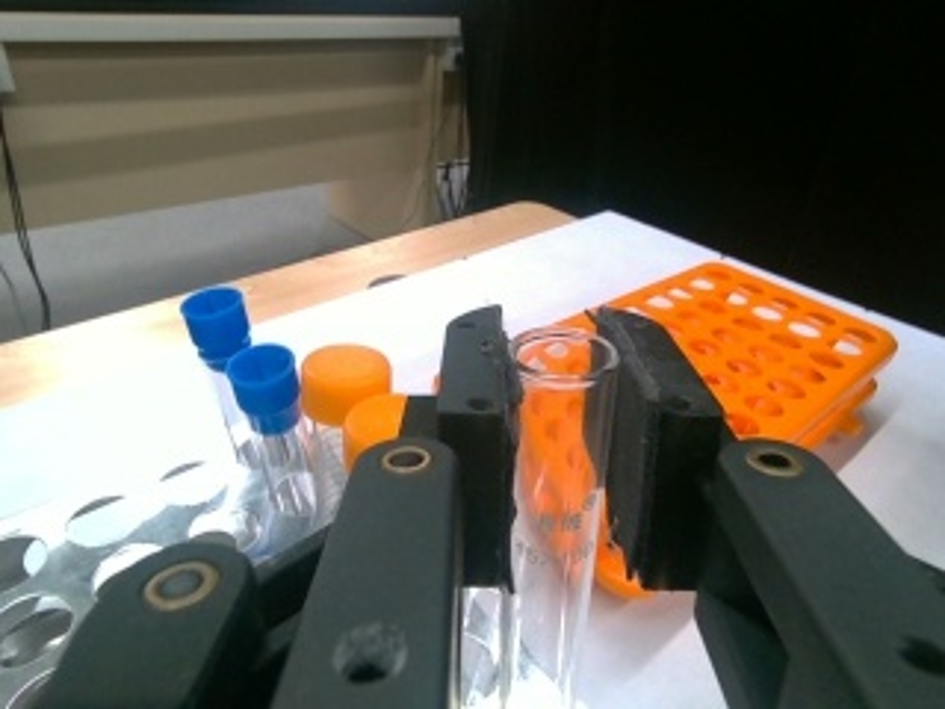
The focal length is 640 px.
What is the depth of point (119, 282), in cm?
178.6
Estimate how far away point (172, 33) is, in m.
1.26
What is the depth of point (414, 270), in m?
0.53
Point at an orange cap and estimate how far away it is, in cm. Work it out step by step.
Position in the image: (346, 373)
Edge pixels: (302, 385), (391, 385)
Span in the image = 391 - 302 = 89 px
Real span ~ 2.0 cm
Depth = focal length * real span / span in the image = 640 * 2.0 / 89 = 14.4 cm
